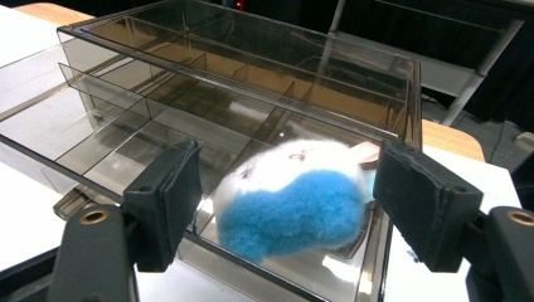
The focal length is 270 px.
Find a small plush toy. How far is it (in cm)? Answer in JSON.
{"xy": [291, 198], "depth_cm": 9.4}
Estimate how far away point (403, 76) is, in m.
0.22
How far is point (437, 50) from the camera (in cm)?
146.7
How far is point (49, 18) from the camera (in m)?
0.47
